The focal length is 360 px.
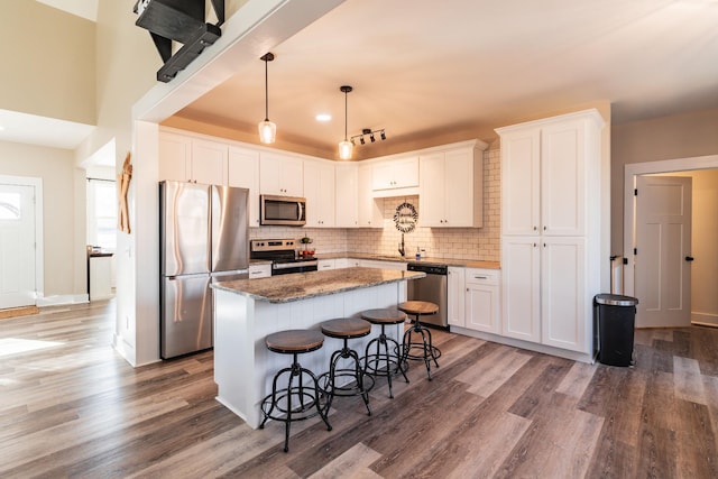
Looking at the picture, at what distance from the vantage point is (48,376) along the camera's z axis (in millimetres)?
3082

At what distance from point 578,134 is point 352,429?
10.8 ft

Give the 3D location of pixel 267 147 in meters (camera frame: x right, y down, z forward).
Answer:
(-1.27, -1.28, 4.95)

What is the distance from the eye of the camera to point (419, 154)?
5000mm

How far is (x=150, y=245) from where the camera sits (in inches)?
135

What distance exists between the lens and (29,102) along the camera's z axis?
4145 millimetres

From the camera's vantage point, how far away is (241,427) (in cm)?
229

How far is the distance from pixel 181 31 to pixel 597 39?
2.83 m

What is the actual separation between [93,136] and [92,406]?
3.81m

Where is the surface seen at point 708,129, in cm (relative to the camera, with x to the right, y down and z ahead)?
(390, -123, 398)

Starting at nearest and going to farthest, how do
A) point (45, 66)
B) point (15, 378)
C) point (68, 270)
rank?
point (15, 378) → point (45, 66) → point (68, 270)

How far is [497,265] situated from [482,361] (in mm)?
1214

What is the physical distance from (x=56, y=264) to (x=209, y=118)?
12.9 ft

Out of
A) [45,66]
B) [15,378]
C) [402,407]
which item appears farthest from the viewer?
[45,66]

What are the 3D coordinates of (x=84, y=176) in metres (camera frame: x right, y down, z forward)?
(-4.68, -1.07, 6.08)

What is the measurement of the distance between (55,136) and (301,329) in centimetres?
513

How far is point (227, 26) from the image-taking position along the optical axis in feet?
6.59

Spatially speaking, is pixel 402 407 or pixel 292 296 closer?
pixel 292 296

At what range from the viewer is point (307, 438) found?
2.18 meters

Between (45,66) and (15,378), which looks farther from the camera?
(45,66)

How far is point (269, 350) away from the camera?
2.30 metres

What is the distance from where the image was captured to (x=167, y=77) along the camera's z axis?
2625mm

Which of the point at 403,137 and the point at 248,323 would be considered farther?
the point at 403,137
